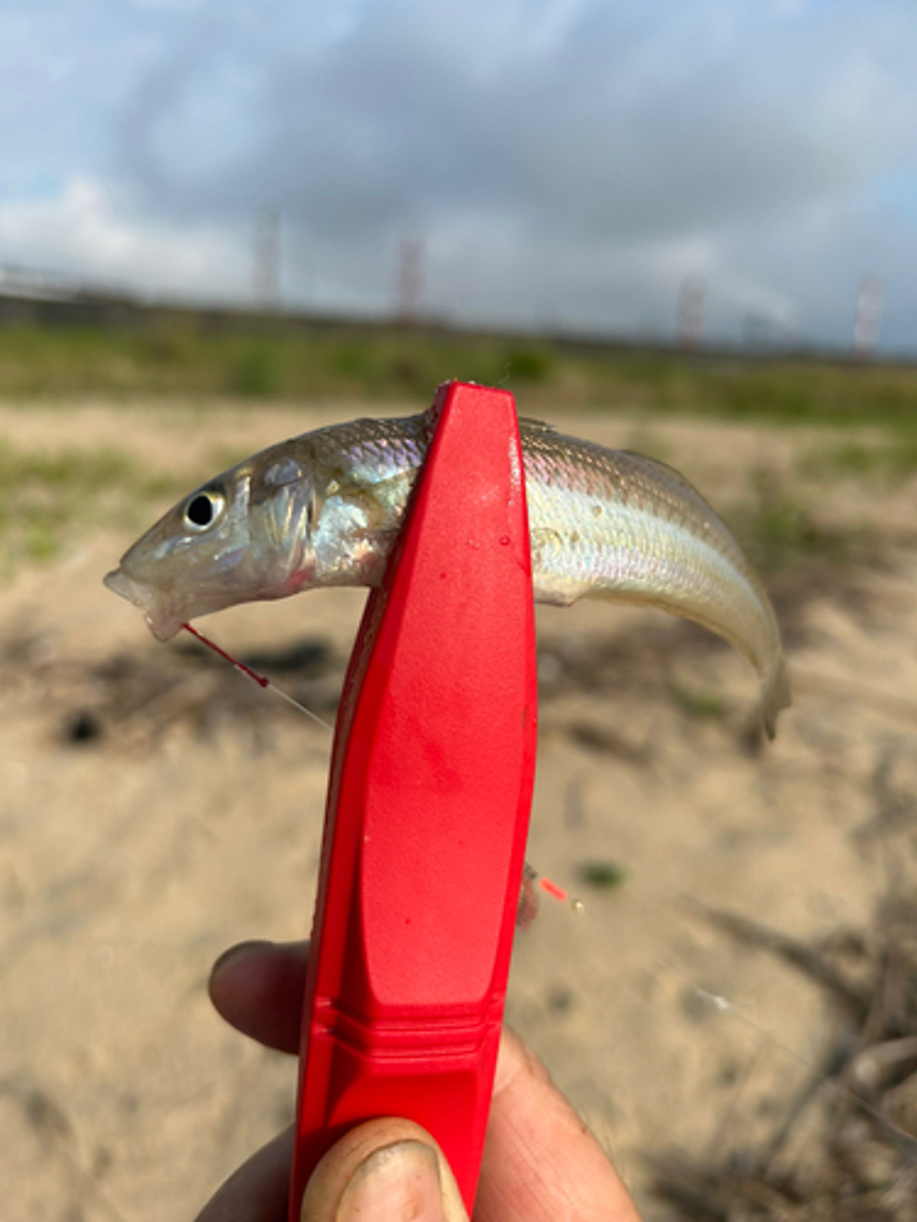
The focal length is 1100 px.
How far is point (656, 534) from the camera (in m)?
0.189
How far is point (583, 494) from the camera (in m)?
0.178
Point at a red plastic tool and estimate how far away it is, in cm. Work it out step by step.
Position in the image: (429, 810)
Endpoints: (297, 1220), (480, 392)
Size in the image = √((480 − 297)² + (1220 − 392)²) = 848 px
Actual size ≈ 12.5 cm
Distance = focal length × actual size ÷ size in the image = 1100 × 12.5 ÷ 848 = 16.2 cm
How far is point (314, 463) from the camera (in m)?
0.168
